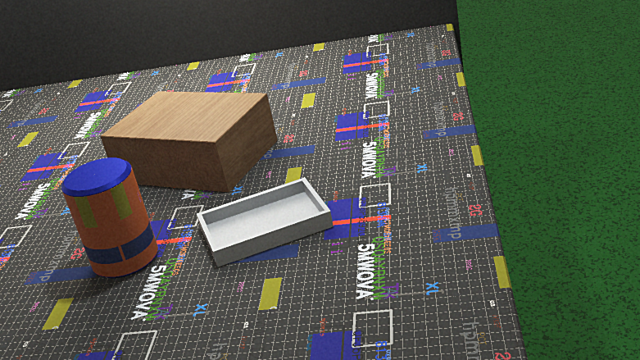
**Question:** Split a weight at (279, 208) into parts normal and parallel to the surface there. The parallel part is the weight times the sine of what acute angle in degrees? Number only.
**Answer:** 0

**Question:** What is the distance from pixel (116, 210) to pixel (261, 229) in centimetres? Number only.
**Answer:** 15.8

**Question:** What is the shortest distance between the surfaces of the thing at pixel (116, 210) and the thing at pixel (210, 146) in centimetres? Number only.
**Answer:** 10.9

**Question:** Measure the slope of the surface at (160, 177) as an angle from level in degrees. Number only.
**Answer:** 90

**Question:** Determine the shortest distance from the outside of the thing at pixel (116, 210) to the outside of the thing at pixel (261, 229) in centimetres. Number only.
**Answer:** 5.1

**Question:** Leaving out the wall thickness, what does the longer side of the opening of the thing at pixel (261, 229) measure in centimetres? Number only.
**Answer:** 12.1

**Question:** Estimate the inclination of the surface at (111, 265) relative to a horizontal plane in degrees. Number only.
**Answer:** 90

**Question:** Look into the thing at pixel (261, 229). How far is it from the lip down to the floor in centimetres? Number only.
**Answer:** 1.5

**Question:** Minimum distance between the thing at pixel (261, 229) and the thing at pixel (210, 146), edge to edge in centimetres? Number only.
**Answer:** 5.8

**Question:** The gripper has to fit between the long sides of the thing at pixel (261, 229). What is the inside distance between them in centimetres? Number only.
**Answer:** 7.6

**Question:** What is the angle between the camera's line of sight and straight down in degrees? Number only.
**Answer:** 61

